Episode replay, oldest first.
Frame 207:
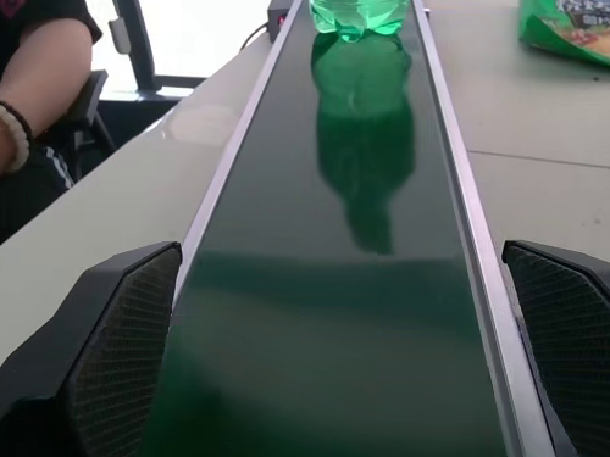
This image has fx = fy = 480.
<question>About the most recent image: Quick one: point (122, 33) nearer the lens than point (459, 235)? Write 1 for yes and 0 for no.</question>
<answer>0</answer>
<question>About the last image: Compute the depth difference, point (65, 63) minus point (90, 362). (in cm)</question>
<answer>47</answer>
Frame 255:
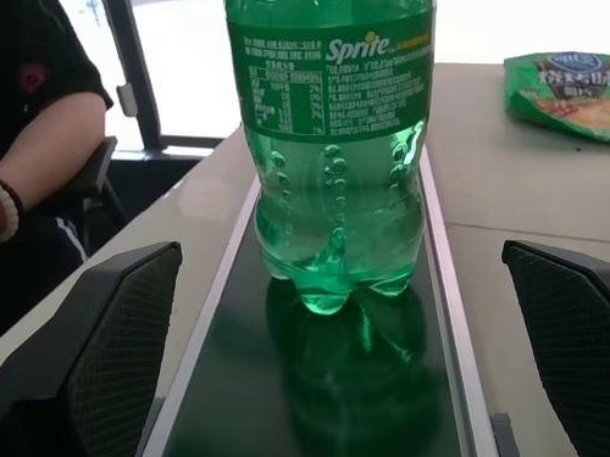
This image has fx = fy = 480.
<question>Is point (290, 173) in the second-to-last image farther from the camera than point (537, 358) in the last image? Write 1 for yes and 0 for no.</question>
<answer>1</answer>
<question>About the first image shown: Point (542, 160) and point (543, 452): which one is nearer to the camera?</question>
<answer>point (543, 452)</answer>
